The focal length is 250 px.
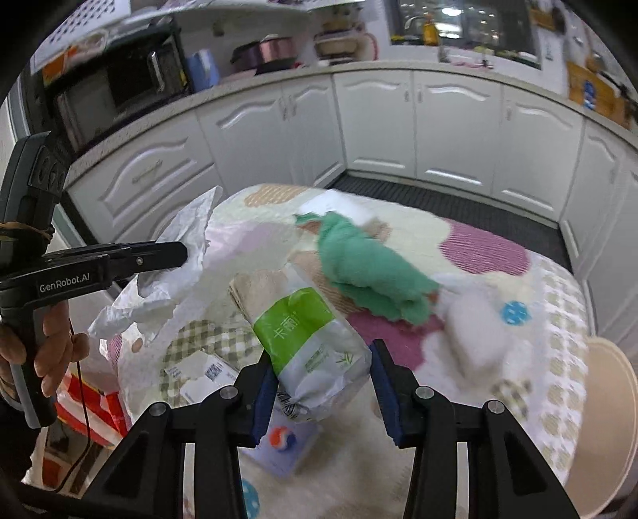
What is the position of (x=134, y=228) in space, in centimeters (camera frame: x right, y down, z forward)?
(-53.5, -16.1, 54.7)

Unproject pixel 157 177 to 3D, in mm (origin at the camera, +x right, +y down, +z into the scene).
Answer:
(-477, -312, 554)

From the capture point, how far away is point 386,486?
11.4 centimetres

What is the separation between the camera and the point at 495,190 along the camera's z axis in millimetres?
1019

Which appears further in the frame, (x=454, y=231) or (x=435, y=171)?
(x=435, y=171)

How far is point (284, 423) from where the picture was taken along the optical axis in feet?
0.46

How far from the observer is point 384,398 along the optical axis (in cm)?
8.3

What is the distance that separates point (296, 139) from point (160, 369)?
111.0 centimetres

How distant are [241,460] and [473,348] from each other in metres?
0.18

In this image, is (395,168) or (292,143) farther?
(395,168)

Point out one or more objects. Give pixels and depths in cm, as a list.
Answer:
- green-and-white tissue pack (311, 343): 10.1 cm
- printed paper slip (199, 371): 17.1 cm
- round logo (281, 439): 13.3 cm

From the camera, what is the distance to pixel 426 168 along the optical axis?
118.8 centimetres

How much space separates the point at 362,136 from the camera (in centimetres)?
124.4

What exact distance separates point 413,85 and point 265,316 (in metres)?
1.33

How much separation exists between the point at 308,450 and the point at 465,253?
0.773 feet

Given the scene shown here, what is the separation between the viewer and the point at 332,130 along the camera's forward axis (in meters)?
1.21

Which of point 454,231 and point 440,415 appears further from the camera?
point 454,231

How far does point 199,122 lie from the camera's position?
0.59 m
